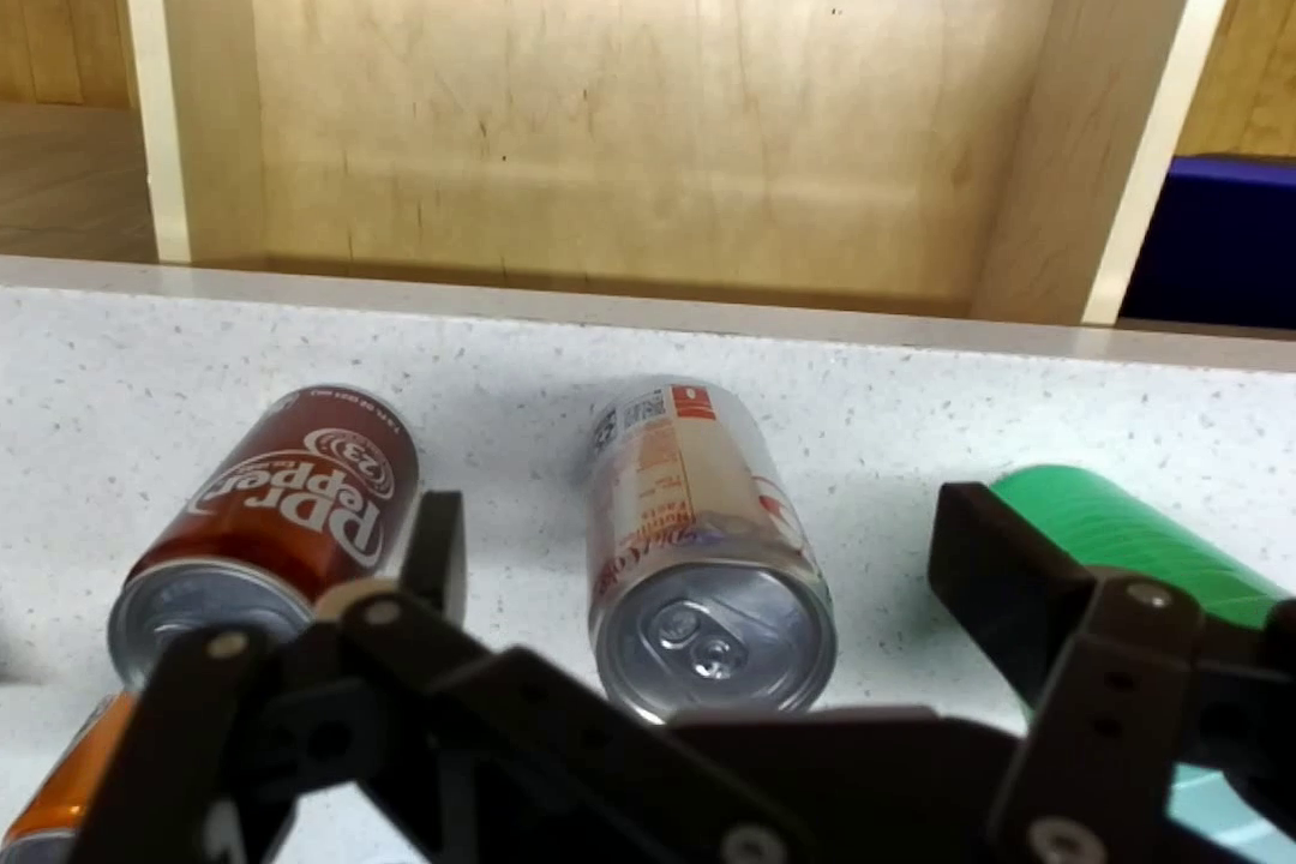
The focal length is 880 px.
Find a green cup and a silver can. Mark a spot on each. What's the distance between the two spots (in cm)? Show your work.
Green cup: pixel (1147, 541), depth ≈ 24.6 cm
Silver can: pixel (702, 529), depth ≈ 20.6 cm
Gap in the image plane ≈ 13.2 cm
Depth gap = 24.6 - 20.6 = 4.0 cm
Total distance = √(gap in the image plane² + depth gap²) = √(13.2² + 4.0²) = 13.8 cm
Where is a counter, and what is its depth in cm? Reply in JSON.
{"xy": [491, 395], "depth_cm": 28.9}
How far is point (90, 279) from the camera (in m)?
0.289
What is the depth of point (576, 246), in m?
0.420
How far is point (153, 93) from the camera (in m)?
0.326
